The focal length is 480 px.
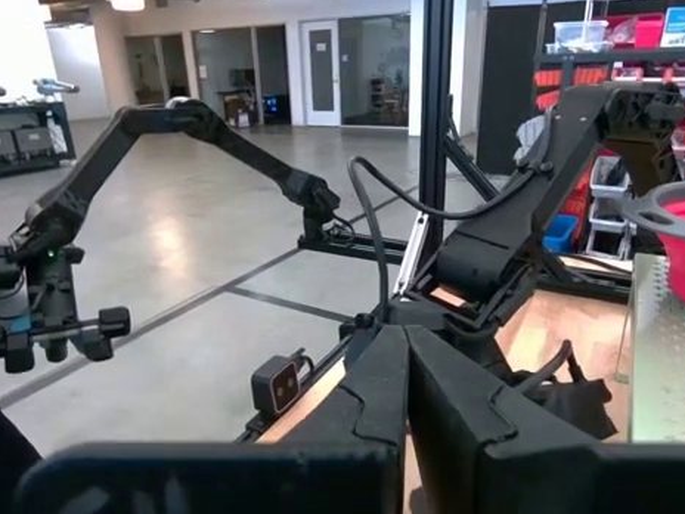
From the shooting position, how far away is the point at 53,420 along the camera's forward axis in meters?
1.76

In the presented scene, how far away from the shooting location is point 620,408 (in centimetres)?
48.4

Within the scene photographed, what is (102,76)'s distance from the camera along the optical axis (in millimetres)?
5425

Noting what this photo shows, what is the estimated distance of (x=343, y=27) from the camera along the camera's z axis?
5.37 m

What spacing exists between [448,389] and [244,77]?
6067 mm

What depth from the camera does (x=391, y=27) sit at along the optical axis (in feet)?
17.34

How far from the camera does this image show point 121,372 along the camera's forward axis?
2.02 metres

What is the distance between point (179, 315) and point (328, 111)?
384.9 cm

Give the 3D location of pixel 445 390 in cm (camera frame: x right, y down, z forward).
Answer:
(1.6, 2.0, 7.2)

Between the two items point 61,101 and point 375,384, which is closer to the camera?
point 375,384

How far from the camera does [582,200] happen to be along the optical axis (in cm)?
246.8

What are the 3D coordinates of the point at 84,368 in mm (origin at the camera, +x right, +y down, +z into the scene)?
(-1109, 481, 2064)

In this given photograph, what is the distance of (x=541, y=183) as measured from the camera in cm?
39.6

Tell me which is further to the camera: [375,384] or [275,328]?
[275,328]

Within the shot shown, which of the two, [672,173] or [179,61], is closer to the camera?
[672,173]

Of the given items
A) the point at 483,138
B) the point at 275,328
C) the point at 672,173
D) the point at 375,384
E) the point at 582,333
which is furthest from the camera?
the point at 483,138

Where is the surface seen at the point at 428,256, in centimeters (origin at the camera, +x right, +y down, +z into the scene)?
(15.3, -0.1, 83.8)

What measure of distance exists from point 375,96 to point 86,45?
10.774 ft

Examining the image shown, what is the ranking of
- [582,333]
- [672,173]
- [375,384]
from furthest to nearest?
[582,333]
[672,173]
[375,384]

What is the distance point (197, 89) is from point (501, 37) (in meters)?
3.43

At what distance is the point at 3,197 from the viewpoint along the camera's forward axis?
4.46 m

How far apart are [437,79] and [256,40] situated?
5.31 metres

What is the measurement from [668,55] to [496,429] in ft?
7.80
